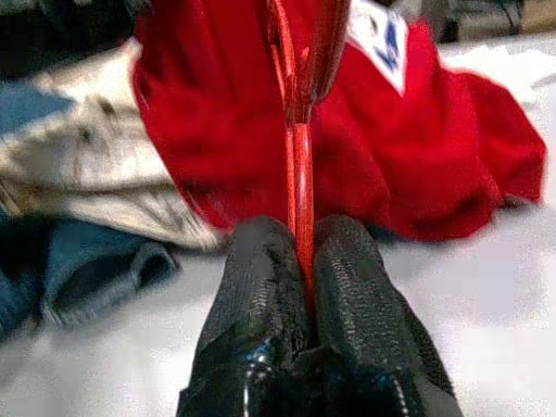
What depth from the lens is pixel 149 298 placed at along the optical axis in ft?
1.13

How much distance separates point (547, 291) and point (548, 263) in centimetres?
2.5

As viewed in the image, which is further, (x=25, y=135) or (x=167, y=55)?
(x=25, y=135)

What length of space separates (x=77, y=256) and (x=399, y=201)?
24.0 centimetres

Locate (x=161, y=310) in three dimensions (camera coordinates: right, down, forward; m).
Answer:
(-0.088, 0.076, 0.329)

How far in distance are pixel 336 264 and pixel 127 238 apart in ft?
1.02

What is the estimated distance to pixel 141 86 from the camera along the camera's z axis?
244mm

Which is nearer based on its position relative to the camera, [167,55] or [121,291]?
[167,55]

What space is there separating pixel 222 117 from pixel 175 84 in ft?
0.10

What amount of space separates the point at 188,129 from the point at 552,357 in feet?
0.74

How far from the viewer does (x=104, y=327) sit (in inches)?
12.92

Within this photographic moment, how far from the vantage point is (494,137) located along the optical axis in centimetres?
30.2

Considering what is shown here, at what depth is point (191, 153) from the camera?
254mm

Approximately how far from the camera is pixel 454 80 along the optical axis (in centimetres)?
31.1

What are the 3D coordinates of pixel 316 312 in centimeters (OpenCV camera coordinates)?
(0.6, 1.6, 6.9)

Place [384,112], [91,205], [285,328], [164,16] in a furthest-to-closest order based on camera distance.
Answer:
[91,205] → [384,112] → [164,16] → [285,328]

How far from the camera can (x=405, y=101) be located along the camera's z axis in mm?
299

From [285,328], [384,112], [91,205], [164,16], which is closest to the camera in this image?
[285,328]

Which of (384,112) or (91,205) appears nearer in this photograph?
(384,112)

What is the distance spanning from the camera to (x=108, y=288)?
34.5 cm

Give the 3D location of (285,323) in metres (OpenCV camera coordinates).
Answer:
(0.001, 0.016, 0.062)

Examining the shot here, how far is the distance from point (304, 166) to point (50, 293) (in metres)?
0.30

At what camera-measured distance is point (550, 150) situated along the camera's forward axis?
1.271ft
